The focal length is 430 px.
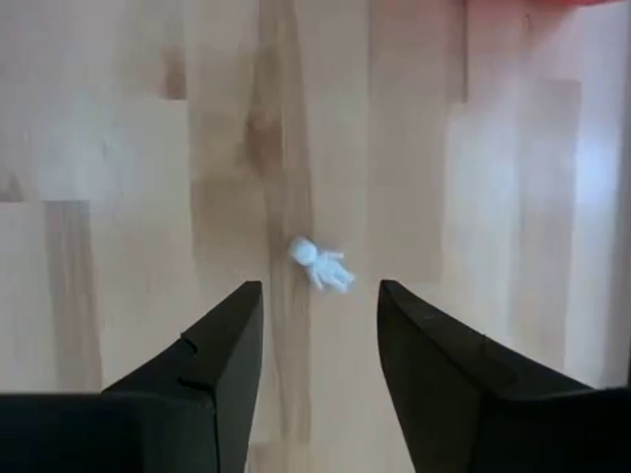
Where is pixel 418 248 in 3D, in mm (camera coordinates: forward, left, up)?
(233, -54, -7)

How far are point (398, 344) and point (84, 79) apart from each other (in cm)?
16.9

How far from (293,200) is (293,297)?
0.049m

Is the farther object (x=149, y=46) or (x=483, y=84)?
(x=483, y=84)

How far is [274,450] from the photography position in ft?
0.728

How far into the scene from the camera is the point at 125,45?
0.179 metres

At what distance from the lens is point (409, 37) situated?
0.715ft

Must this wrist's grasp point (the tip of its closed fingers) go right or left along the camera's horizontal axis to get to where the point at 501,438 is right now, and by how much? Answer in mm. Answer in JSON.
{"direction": "right", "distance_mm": 22}

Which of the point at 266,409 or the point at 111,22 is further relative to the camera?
the point at 266,409

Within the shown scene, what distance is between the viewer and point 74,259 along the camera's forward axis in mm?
183

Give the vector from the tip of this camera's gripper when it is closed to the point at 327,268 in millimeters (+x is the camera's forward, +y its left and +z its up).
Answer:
(99, -2, 2)

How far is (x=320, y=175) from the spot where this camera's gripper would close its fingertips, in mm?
113

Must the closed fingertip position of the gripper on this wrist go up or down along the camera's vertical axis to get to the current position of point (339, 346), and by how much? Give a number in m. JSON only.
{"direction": "down", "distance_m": 0.040}

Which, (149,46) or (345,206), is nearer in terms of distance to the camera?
(149,46)

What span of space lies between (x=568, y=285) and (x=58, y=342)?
11.00 inches

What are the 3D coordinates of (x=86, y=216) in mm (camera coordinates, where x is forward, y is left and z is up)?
(182, 101, 9)

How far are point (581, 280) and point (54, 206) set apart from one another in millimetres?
291

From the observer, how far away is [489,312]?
0.251 meters

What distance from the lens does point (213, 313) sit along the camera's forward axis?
85 millimetres

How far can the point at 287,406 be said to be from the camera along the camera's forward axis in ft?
0.726

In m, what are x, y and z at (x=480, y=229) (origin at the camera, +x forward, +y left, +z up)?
(0.243, -0.091, 0.004)

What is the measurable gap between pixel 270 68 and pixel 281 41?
0.014m

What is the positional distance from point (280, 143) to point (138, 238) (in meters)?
0.079

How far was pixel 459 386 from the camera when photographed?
0.069 m

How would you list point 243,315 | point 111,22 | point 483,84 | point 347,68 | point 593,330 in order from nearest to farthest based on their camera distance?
point 243,315
point 111,22
point 347,68
point 483,84
point 593,330

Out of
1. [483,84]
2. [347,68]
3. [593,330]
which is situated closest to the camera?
[347,68]

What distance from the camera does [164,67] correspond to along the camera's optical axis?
0.185 metres
